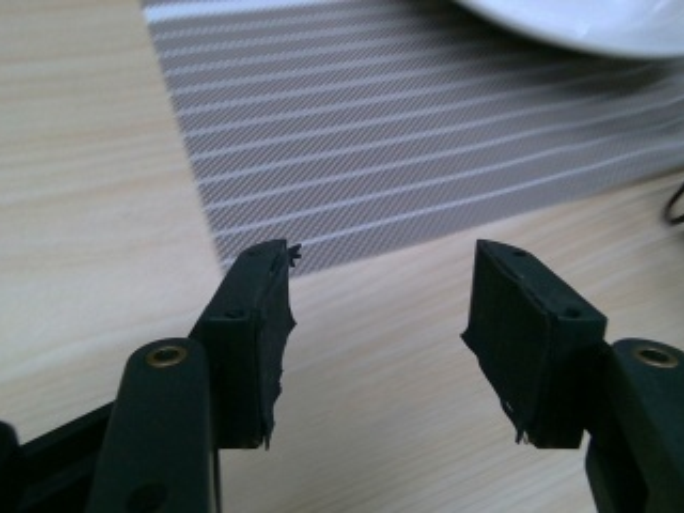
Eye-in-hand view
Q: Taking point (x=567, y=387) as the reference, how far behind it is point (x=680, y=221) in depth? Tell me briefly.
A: About 0.119 m further away.
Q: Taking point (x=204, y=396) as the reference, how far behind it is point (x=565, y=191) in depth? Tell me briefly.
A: About 0.139 m further away.
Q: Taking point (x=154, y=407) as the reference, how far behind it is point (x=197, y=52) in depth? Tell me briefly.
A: About 0.157 m further away.
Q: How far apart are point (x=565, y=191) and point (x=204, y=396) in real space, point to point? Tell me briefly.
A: Close to 0.187 m.
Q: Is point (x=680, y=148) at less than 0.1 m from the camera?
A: no
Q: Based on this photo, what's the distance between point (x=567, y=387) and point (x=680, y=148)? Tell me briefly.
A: Straight line: 0.208 m.
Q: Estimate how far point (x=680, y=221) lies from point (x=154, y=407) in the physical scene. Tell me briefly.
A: Just about 0.219 m.
